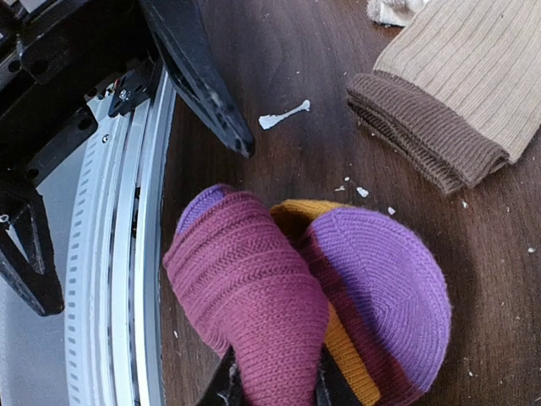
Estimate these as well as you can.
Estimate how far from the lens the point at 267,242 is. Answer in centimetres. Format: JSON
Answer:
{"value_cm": 8.4}
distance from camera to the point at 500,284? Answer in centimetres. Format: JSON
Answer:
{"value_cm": 7.8}
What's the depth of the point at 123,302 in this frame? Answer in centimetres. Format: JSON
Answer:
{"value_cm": 16.7}
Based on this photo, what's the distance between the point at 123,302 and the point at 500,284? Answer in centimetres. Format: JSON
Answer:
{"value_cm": 20.6}
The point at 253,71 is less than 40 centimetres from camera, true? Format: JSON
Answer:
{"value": true}
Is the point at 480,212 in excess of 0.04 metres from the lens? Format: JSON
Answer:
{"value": true}
